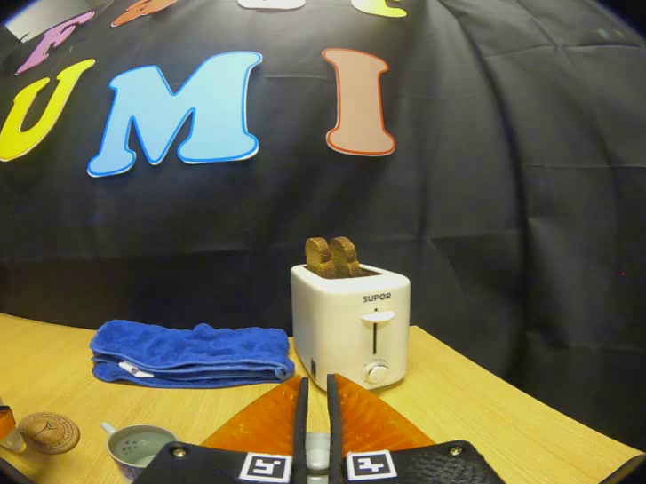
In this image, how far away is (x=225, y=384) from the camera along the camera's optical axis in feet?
0.992

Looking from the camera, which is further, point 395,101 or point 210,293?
point 395,101

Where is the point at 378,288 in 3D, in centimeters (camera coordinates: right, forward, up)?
(5.7, 28.5, -5.4)

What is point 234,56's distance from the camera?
0.459 meters

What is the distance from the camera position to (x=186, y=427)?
20.3 centimetres

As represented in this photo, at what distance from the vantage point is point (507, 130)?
488 mm

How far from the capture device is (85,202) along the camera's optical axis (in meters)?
0.395

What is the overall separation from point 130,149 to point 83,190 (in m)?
0.129

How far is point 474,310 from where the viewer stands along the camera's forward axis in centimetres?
51.2

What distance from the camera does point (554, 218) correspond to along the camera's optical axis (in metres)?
0.404

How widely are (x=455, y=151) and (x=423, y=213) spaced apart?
181 mm

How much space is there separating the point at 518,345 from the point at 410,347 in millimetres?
261

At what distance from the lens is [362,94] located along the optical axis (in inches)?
20.90

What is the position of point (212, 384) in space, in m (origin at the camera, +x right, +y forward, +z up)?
(-0.138, 0.296, -0.203)

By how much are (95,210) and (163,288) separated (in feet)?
0.716

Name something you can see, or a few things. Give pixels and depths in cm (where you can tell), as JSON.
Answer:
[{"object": "wooden table", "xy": [499, 426], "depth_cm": 18.1}, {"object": "white toaster", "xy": [350, 325], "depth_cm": 28.0}, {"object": "folded blue towel", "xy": [188, 353], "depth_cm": 34.0}, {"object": "small white teapot lid", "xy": [316, 451], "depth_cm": 6.9}, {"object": "round coaster", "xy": [48, 432]}]

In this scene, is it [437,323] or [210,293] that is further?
[437,323]

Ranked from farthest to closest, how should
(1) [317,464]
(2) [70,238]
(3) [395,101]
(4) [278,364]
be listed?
(3) [395,101]
(2) [70,238]
(4) [278,364]
(1) [317,464]
